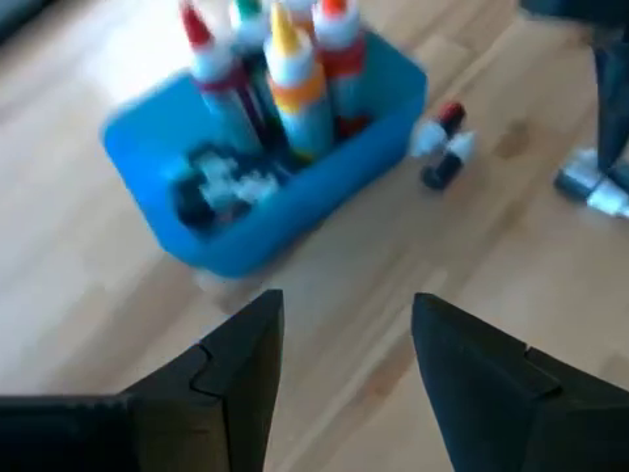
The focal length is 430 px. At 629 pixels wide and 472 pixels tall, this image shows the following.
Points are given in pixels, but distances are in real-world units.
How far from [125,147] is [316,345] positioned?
18.4 cm

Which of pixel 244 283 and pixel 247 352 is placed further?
pixel 244 283

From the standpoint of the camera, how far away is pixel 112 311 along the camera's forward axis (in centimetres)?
30.3

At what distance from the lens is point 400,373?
251 mm

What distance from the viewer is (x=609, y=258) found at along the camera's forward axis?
0.26 m

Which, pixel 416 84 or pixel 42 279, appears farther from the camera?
pixel 42 279

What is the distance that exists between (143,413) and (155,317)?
0.28 m

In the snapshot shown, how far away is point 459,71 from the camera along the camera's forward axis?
0.33 meters

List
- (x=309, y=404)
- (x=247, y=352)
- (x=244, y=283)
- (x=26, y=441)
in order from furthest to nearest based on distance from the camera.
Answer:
(x=244, y=283)
(x=309, y=404)
(x=247, y=352)
(x=26, y=441)

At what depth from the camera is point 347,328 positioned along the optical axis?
26.8 cm

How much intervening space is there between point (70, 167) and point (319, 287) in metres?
0.25

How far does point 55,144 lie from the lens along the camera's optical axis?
381 millimetres

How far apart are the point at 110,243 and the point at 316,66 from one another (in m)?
0.20

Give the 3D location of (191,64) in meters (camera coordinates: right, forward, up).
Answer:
(-0.074, 0.257, 0.103)

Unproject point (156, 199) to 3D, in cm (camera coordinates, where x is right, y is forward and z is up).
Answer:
(-10.6, 28.5, 2.4)

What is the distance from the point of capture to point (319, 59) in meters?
0.26

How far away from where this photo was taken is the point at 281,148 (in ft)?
1.08

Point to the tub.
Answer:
(256, 197)
